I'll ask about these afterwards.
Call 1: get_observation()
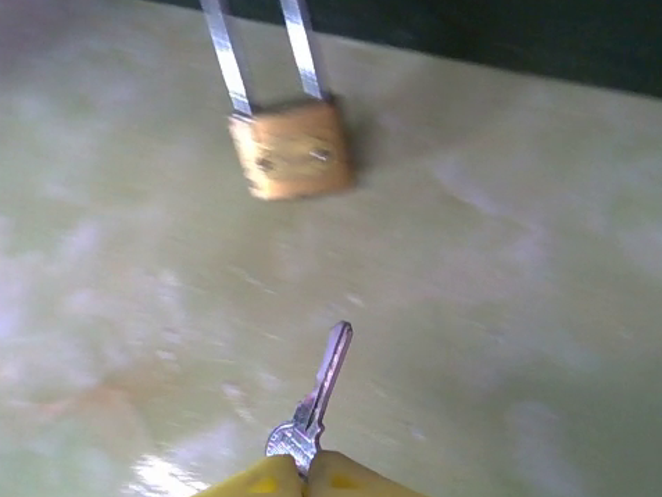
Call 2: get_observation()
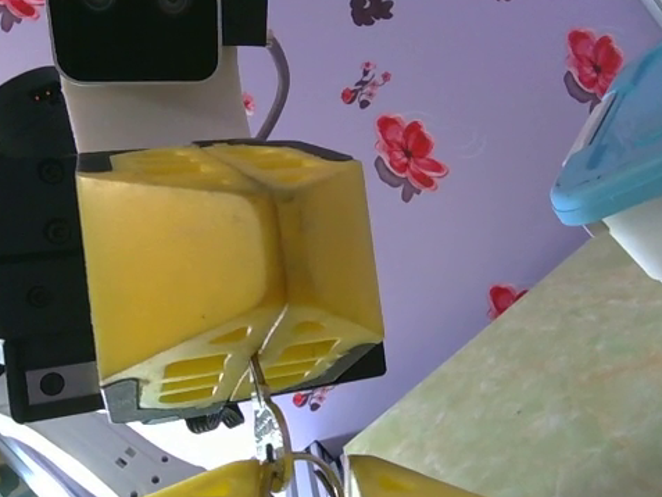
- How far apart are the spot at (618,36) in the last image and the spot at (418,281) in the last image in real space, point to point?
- 0.422 meters
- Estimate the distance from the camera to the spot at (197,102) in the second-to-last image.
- 0.187 meters
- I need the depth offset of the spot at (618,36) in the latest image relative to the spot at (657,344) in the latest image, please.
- 0.306 meters
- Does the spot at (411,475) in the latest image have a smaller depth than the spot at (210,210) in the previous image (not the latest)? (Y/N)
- Y
